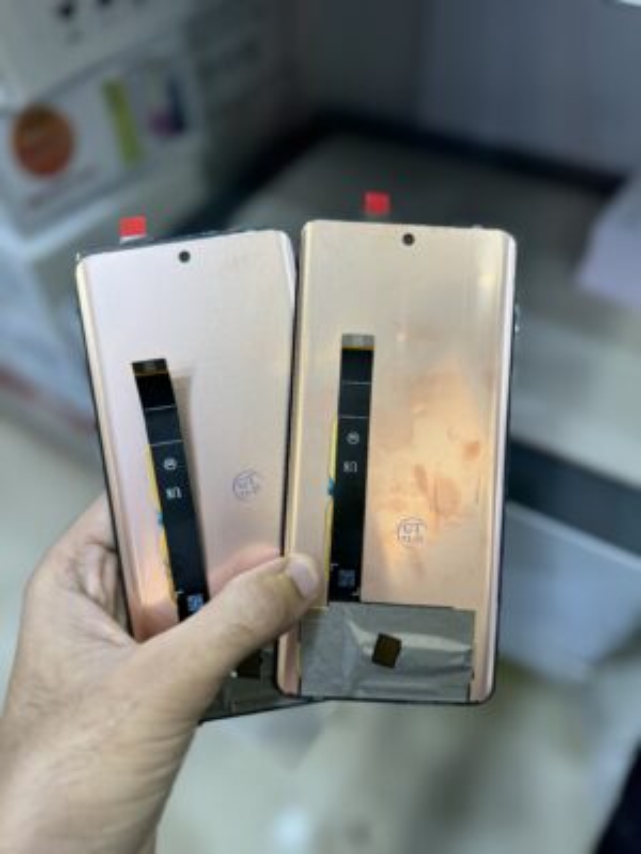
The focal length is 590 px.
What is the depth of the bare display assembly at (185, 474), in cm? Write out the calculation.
Edges: (209, 236), (209, 718)
Physical size ≈ 16.2 cm
Size in pixels = 718 − 236 = 482 px
Distance from the camera = focal length × physical size ÷ size in pixels = 590 × 16.2 ÷ 482 = 19.8 cm
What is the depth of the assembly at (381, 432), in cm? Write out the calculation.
Edges: (409, 225), (384, 700)
Physical size ≈ 15.9 cm
Size in pixels = √((409 − 384)² + (700 − 225)²) = 476 px
Distance from the camera = focal length × physical size ÷ size in pixels = 590 × 15.9 ÷ 476 = 19.7 cm
